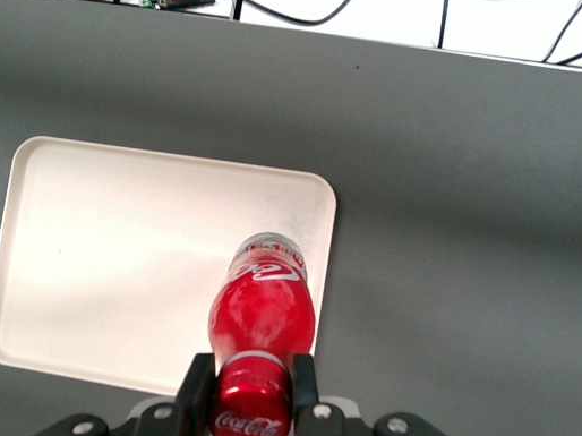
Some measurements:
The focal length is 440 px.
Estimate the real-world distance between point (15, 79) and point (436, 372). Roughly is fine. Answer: They're about 0.60 meters apart.
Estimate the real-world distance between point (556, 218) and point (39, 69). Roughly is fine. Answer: They're about 0.62 meters apart.
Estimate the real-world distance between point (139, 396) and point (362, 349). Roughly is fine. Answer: They're about 0.26 meters apart.
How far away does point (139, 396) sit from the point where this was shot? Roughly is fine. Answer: It's 0.48 meters away.
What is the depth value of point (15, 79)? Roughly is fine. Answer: The depth is 0.52 meters.
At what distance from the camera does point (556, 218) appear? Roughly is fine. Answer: It's about 0.49 meters away.
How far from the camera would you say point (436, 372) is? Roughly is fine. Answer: The camera is 0.48 meters from point (436, 372).
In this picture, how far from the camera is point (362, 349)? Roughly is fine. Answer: It's roughly 0.48 meters from the lens.
